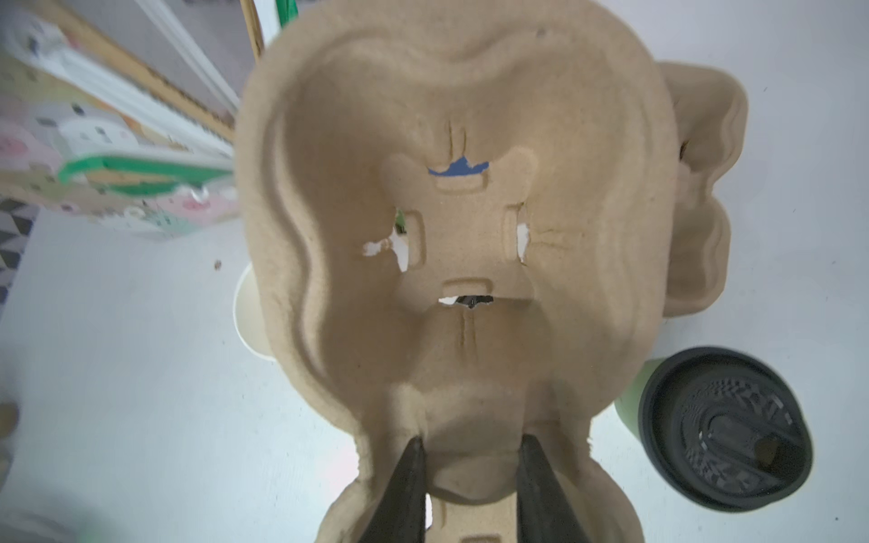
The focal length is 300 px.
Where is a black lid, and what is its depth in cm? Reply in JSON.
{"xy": [725, 440], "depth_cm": 17.5}
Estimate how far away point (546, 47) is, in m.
0.072
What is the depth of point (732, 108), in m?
0.262
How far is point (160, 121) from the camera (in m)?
0.232
